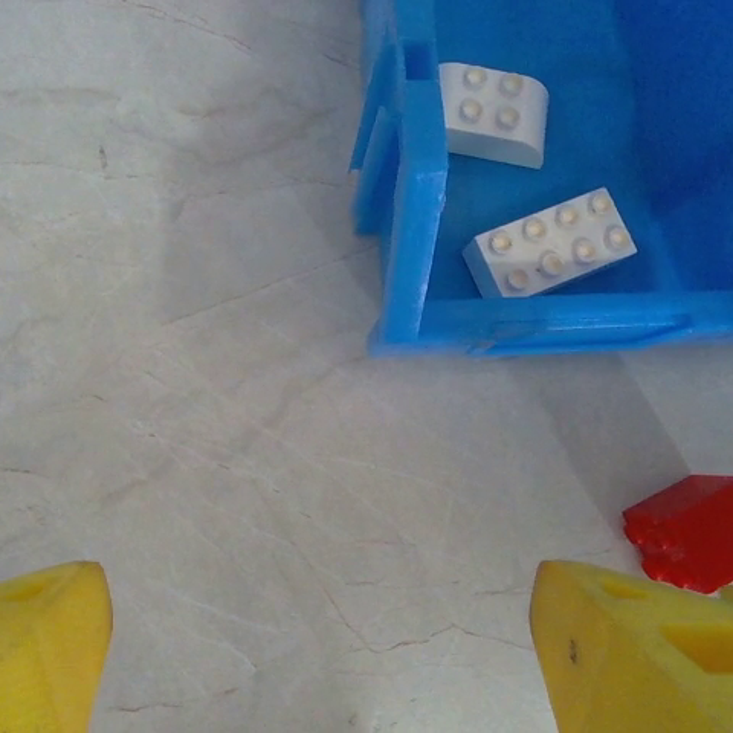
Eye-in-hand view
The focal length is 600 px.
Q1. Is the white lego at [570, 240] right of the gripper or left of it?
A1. Looks like right.

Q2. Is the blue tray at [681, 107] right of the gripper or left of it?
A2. Looks like right.

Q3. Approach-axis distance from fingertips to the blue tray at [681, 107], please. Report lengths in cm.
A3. The blue tray at [681, 107]: 20.8cm.

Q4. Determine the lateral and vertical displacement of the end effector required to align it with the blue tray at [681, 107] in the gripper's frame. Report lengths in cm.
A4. You'd move 15.6cm right and 6.1cm up.

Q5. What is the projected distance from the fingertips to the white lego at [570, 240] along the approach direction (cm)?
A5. About 18.0cm, forward only.

